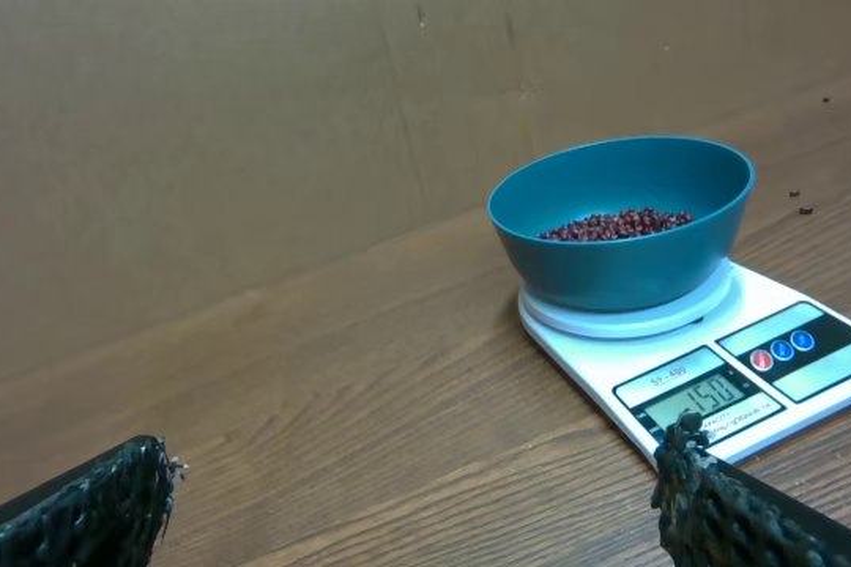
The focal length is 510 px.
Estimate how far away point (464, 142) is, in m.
0.609
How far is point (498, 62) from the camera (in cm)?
58.1
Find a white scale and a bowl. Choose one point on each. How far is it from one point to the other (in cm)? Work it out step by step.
White scale: pixel (741, 353), depth ≈ 29.4 cm
Bowl: pixel (678, 174), depth ≈ 38.1 cm
Offset across the image ≈ 12.3 cm
Depth offset = 38.1 − 29.4 = 8.7 cm
Total distance = √(offset across the image² + depth offset²) = √(12.3² + 8.7²) = 15.1 cm
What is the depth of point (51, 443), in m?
0.445
